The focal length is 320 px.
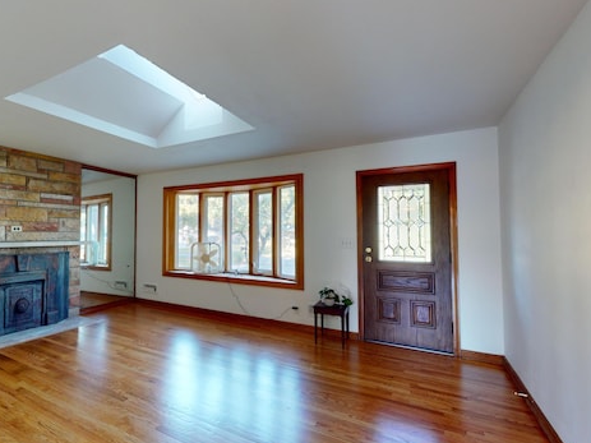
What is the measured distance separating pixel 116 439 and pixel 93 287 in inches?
182

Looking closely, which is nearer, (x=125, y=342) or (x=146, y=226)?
(x=125, y=342)

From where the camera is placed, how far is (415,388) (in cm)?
277

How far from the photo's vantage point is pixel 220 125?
3.37 m

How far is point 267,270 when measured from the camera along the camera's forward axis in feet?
15.7

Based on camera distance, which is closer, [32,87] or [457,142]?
[32,87]

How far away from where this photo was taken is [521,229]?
2.74m

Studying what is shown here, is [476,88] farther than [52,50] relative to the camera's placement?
Yes

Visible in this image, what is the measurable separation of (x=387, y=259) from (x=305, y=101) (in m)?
2.11

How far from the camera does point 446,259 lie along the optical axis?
3661 millimetres

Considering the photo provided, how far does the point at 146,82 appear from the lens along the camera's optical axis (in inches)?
121

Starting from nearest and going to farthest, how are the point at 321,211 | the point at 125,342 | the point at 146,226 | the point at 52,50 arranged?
the point at 52,50 → the point at 125,342 → the point at 321,211 → the point at 146,226

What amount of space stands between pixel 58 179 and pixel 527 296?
5.32 m

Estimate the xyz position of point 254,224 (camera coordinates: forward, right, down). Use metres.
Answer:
(4.93, -0.67, 0.04)

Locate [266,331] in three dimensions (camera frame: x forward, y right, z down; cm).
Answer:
(411, -41, 141)

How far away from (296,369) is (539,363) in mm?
1754

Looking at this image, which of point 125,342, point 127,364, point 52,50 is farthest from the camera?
point 125,342

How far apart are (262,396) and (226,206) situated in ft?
10.8

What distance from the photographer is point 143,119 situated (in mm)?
3450

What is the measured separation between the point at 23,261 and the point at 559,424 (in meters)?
5.10

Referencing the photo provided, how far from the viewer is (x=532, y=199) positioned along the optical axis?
96.6 inches

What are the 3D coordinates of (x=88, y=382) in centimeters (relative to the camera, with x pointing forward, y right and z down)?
(243, -172, 133)

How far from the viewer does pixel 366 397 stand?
2550 mm
